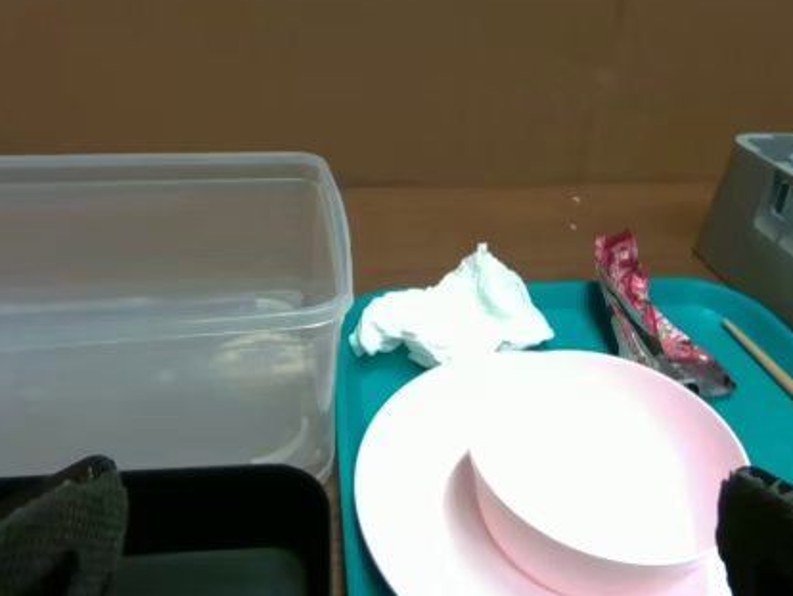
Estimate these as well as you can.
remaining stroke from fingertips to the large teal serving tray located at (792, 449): 19.1cm.
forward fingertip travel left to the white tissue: 26.9cm.
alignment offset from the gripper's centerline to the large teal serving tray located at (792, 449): 20.1cm to the right, 16.4cm down.
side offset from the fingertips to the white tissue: 2.6cm to the right.
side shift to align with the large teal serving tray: 20.1cm to the right.
